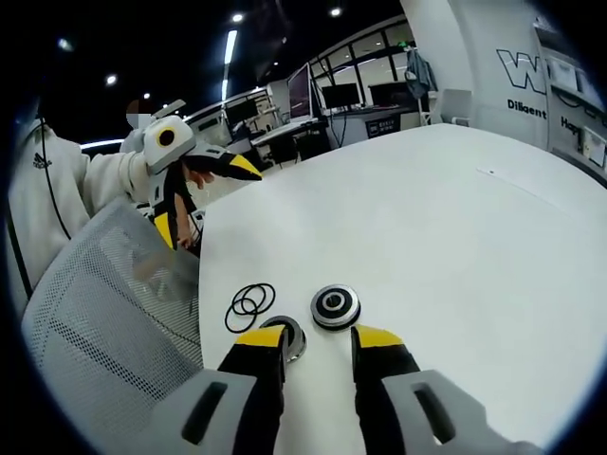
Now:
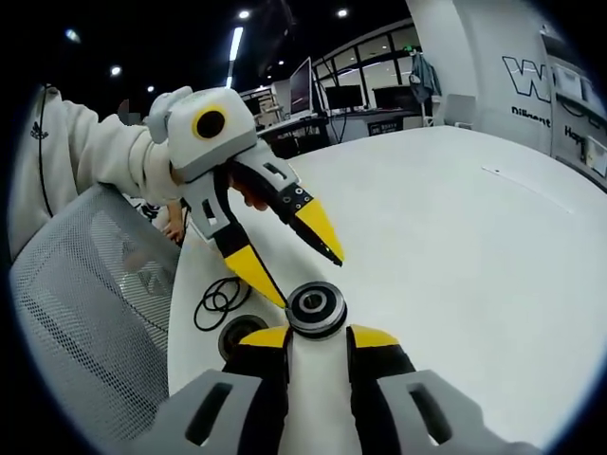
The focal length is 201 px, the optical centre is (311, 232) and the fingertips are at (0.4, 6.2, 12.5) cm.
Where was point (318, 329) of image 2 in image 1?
[339, 323]
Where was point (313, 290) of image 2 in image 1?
[333, 292]
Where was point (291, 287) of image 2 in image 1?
[312, 290]
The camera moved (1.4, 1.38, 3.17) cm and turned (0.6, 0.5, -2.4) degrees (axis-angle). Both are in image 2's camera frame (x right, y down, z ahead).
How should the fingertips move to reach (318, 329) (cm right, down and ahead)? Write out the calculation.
Same point in image 1: (339, 323)
Lens distortion: too large to triangulate
Depth by eye ≈ 11.8 cm
Right of the camera ≈ 0.5 cm
Down from the camera ≈ 6.2 cm
Offset = (right, down, depth) - fingertips = (0.5, 6.2, 11.8) - (0.4, 6.2, 12.5) = (0.1, 0.0, -0.7) cm
If I closed now, would that point be between the fingertips? yes
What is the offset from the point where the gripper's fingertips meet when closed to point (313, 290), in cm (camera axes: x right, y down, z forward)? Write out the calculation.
Same point in image 1: (333, 292)
Lens distortion: small
With the camera's turn undone = (333, 292) rotated by (-0.6, -0.5, 2.4) degrees = (329, 295)
Shift in x = 329 - 313 = 16 px
Pixels from centre = 329 - 311 = 18 px
Depth = (focal length · move right - pixels from centre · move ahead) / shift = (201 · 1.4 - 18 · 3.17) / 16 = (281.4 - 57.06) / 16 = 224.34 / 16 = 14.0 cm
Right of the camera ≈ 0.1 cm
Down from the camera ≈ 4.2 cm
Offset = (right, down, depth) - fingertips = (0.1, 4.2, 14.0) - (0.4, 6.2, 12.5) = (-0.3, -2.0, 1.5) cm
If I closed now, would that point be between the fingertips? no
